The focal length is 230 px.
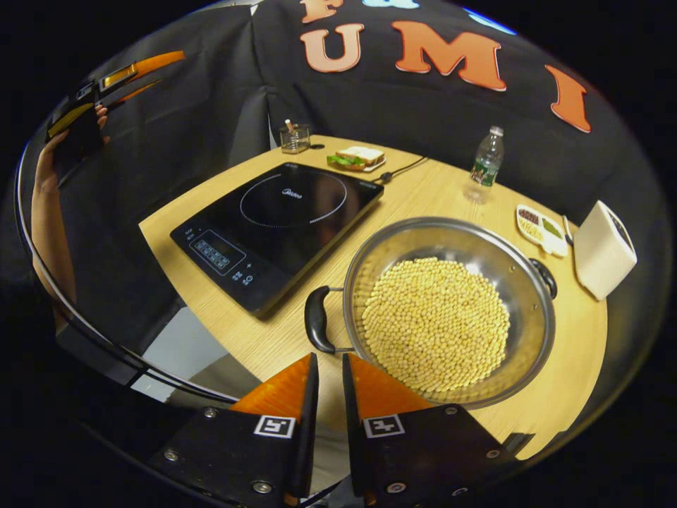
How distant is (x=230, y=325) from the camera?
260 mm

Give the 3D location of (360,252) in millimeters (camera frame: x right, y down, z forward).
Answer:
(27, -2, 268)

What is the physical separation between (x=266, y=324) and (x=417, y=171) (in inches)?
23.61

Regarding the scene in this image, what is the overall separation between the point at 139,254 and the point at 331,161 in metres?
0.817

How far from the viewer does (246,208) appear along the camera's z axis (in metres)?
0.360

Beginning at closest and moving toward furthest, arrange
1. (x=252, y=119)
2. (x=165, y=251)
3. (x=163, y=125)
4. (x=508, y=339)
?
(x=508, y=339)
(x=165, y=251)
(x=163, y=125)
(x=252, y=119)

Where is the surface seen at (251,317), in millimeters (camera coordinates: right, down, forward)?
(-115, 96, 271)

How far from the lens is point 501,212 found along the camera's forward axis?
18.26 inches

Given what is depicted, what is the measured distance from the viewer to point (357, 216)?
0.357 metres

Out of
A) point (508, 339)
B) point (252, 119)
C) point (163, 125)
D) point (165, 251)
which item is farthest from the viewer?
point (252, 119)

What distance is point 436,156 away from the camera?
2.312ft

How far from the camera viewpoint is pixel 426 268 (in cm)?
31.6

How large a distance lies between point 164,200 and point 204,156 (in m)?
0.275

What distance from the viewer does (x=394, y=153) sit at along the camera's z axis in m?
0.709

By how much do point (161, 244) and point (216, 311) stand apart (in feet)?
0.816

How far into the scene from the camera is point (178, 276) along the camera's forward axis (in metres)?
0.310

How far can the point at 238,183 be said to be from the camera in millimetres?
535

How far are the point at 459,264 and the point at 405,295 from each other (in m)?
0.110

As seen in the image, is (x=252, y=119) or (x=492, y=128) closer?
(x=492, y=128)

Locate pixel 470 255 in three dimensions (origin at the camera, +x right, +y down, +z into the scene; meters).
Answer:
(0.202, 0.001, 0.304)

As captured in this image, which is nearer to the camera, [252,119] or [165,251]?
[165,251]

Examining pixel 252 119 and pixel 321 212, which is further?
pixel 252 119

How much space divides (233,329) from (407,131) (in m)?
0.840
